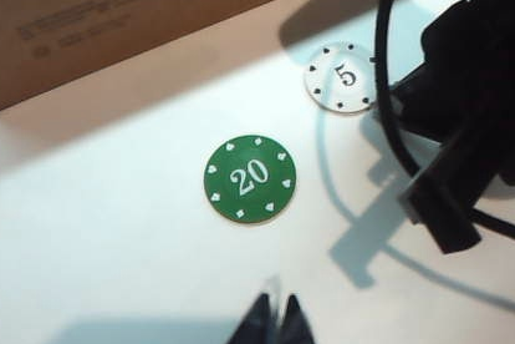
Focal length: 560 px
1. Suppose you drive the end effector forward by 20 cm. Would you still come up short of the green chip at [249, 173]?
No.
2. Would the gripper have to move left or right to meet the green chip at [249, 173]?
Left.
3. Identify whether the white chip at [340, 74] is left or right of the gripper in the image.
Looks like right.
